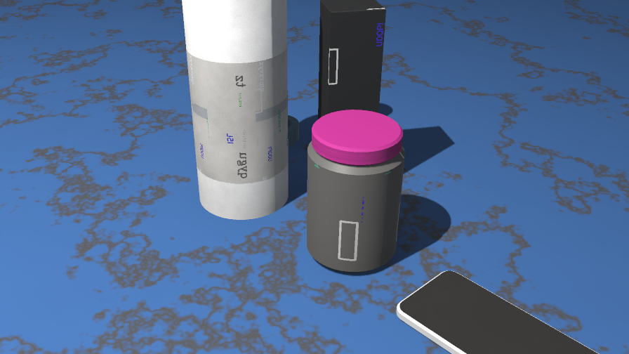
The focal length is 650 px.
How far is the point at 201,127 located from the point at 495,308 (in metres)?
0.290

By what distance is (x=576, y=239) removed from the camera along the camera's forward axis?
1.948 feet

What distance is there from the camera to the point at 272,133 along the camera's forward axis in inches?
22.82

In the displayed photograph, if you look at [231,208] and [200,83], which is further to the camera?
[231,208]

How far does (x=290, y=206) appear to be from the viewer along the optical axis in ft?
2.078

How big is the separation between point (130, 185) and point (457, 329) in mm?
360

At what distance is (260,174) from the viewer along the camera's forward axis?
1.943ft

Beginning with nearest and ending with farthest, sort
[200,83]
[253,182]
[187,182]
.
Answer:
[200,83] < [253,182] < [187,182]

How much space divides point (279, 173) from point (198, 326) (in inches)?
6.88

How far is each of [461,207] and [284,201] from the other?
17.3 cm

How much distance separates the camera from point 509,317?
492 mm

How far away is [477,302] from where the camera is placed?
1.661 ft

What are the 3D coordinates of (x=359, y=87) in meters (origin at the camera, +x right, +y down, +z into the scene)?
(0.041, -0.082, 0.594)

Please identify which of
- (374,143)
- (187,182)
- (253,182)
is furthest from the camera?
(187,182)

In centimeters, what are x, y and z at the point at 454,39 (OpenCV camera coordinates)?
(22.8, -22.4, 106.2)

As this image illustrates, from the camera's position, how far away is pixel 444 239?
0.591 meters

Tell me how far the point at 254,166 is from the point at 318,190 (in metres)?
0.093

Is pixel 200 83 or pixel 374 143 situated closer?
pixel 374 143

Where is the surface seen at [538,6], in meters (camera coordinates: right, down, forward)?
(0.424, -0.322, 1.231)

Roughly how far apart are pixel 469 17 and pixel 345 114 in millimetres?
715

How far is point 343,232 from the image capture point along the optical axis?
520 mm

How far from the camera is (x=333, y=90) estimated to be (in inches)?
23.22

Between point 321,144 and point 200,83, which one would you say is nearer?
point 321,144
